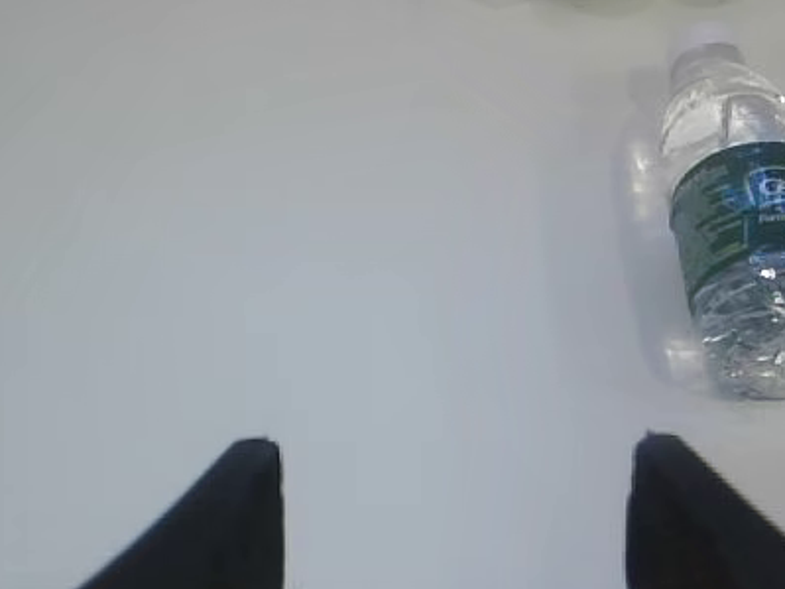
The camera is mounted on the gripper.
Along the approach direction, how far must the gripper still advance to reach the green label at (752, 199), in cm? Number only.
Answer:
24.4
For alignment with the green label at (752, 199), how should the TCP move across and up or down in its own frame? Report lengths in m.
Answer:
0.114 right; 0.039 down
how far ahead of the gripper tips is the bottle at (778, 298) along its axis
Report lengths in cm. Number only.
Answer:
20.9
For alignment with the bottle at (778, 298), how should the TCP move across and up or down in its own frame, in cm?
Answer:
11.5 right; 6.4 down
